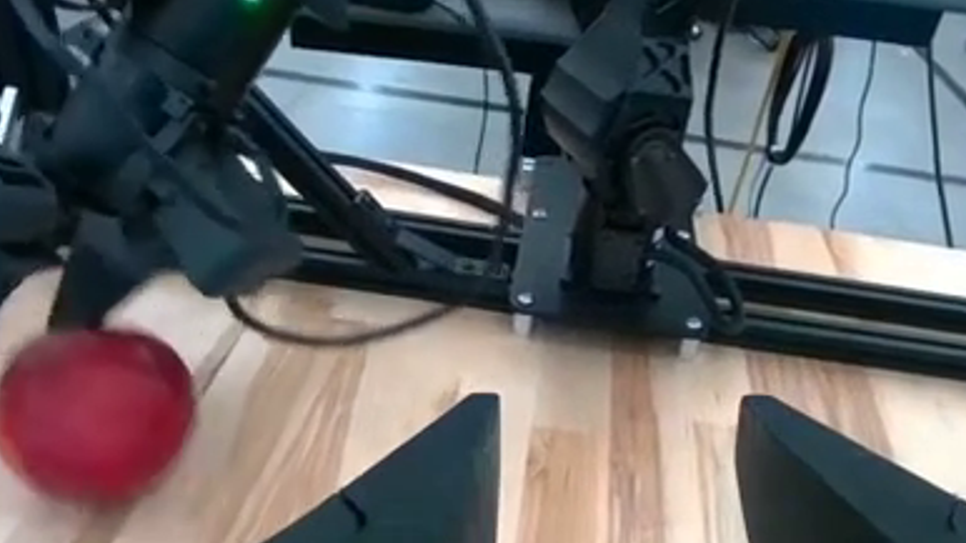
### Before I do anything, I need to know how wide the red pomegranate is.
3.1 in.

